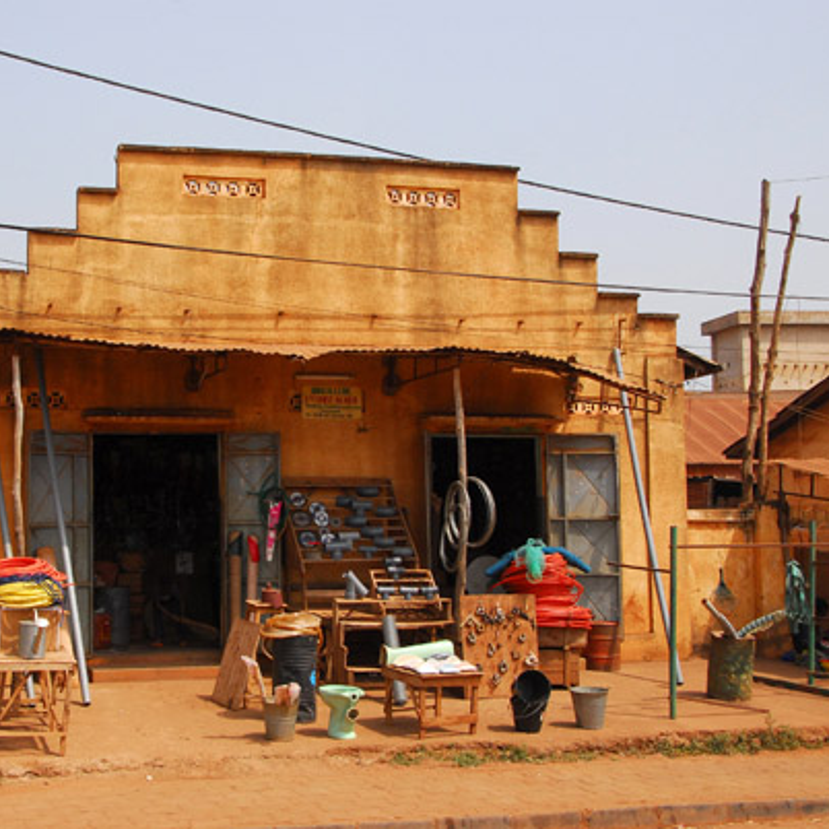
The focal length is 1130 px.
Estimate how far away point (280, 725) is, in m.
9.562
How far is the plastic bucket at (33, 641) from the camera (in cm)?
925.0
